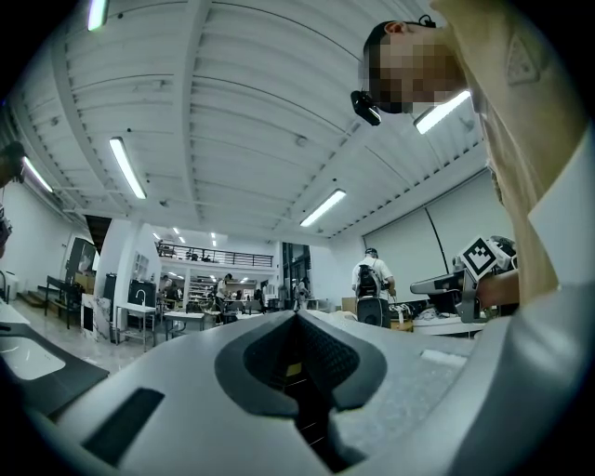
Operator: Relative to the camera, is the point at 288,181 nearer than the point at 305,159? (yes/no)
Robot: no
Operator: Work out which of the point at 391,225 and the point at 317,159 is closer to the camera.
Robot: the point at 317,159
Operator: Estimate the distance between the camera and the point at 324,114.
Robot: 1.49 m
